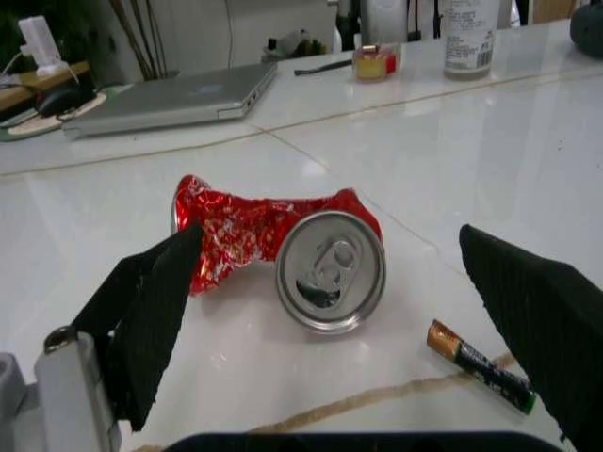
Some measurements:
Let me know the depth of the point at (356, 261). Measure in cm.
15.1 cm

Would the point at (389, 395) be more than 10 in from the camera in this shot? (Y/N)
N

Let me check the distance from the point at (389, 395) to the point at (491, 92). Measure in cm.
32.0 cm

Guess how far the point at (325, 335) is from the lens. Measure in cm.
16.6 cm

